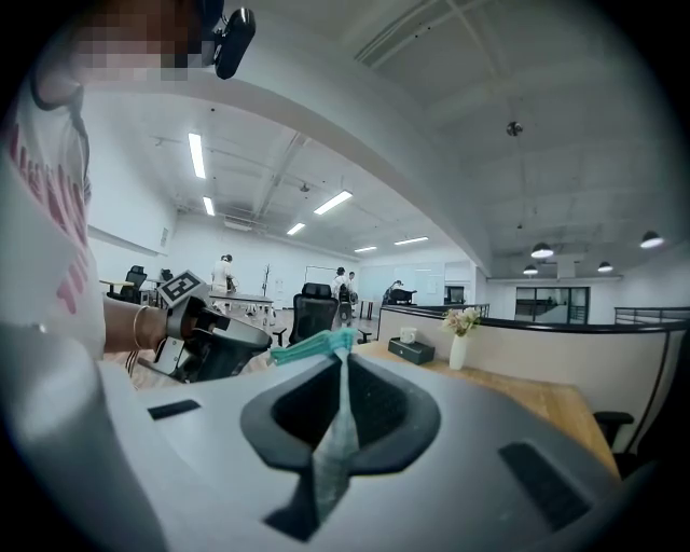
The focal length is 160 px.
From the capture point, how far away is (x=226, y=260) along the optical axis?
2995 mm

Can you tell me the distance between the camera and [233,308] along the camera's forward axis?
12.074ft

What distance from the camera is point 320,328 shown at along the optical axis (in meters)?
1.561

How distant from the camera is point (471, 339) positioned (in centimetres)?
68.1

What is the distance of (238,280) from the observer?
4323 millimetres
